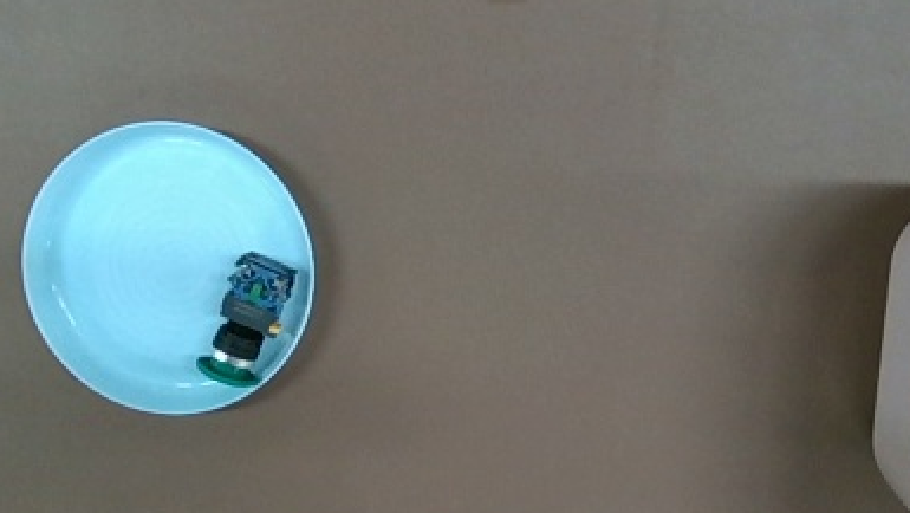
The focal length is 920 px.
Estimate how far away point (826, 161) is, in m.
0.559
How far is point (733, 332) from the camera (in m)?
0.576
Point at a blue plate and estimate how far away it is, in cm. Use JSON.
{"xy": [119, 289], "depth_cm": 59.0}
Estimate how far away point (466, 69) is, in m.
0.563
